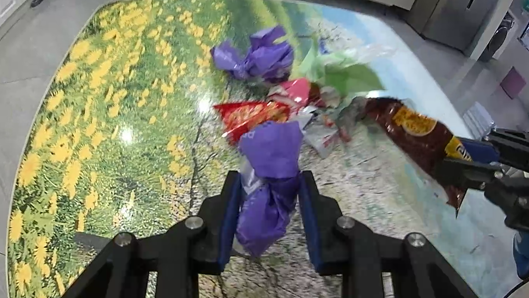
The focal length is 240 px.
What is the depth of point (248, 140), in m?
0.12
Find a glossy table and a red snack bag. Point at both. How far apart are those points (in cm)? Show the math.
Glossy table: pixel (118, 86), depth ≈ 21.0 cm
Red snack bag: pixel (250, 115), depth ≈ 20.1 cm
Difference in the image plane ≈ 14.4 cm
Depth difference = 21.0 - 20.1 = 0.9 cm
Straight-line distance = sqrt(difference in the image plane^2 + depth difference^2) = sqrt(14.4^2 + 0.9^2) = 14.4 cm
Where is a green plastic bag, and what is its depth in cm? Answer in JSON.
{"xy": [340, 74], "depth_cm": 21.3}
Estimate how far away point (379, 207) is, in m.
0.18
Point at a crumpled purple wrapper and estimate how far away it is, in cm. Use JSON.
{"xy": [269, 164], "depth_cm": 11.5}
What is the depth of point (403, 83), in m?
0.32
